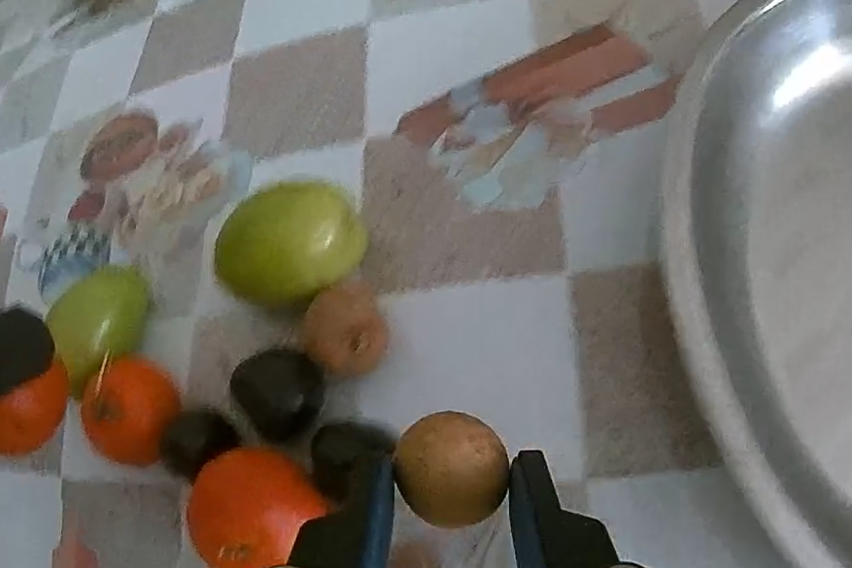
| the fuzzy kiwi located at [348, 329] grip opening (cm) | 2.6 |
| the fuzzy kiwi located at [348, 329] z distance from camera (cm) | 16.2 |
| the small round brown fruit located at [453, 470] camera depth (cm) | 11.7 |
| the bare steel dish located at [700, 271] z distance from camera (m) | 0.135 |
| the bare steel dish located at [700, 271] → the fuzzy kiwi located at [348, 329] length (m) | 0.093 |
